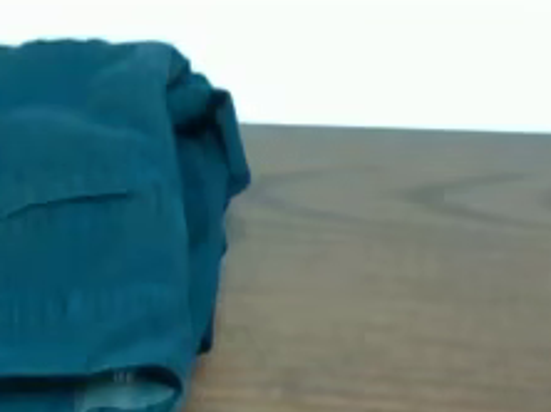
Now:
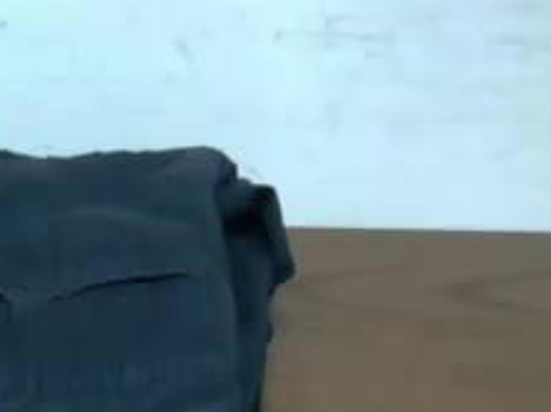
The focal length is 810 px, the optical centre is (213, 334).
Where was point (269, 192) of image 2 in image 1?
[224, 96]
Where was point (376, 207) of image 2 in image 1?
[336, 102]
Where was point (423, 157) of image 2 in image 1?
[387, 50]
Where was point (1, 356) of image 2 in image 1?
out of view
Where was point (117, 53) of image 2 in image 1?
out of view
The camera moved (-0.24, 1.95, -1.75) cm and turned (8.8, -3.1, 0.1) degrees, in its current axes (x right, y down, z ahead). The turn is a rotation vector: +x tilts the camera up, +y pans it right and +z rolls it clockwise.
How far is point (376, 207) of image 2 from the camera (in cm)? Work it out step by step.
In image 1: (336, 102)
Lens distortion: small
With the camera's turn undone = (336, 102) rotated by (-8.8, 3.1, -0.1) degrees = (376, 230)
Disparity in y = 230 - 207 = 23 px
Pixels from centre = 230 - 334 = -104 px
Depth = (focal length · move down - pixels from centre · move ahead) / disparity = (810 · 1.95 - (-104) · (-1.75)) / 23 = (1579.5 - 182) / 23 = 1397.5 / 23 = 60.8 cm
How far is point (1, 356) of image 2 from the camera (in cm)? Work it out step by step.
In image 1: out of view, so can't triangulate
Depth ≈ 31.6 cm
